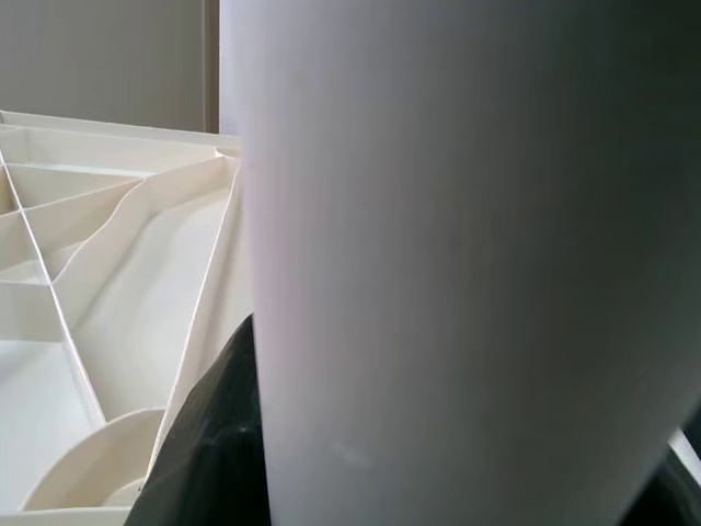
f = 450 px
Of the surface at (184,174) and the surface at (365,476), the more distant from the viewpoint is the surface at (184,174).
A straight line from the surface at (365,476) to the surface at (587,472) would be 0.032 m long.
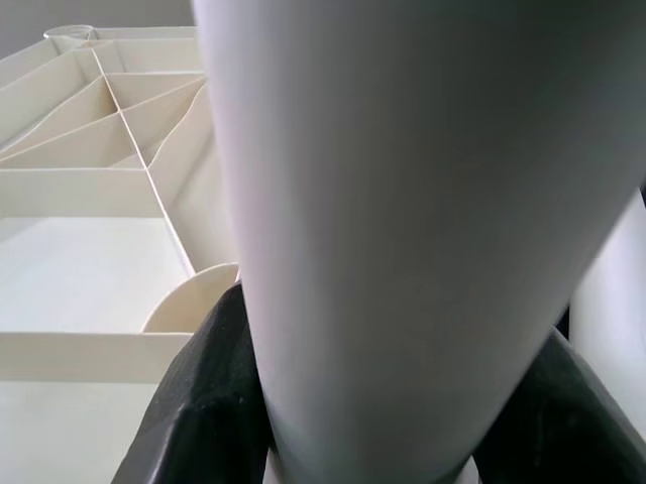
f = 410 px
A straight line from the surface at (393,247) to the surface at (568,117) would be 0.022 m long.
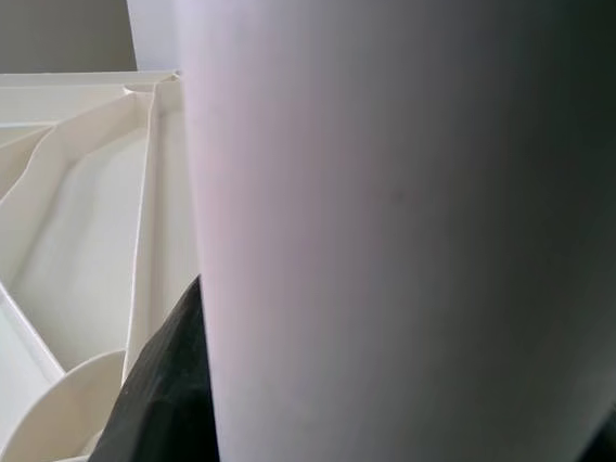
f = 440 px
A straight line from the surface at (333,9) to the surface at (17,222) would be 0.236 m long.
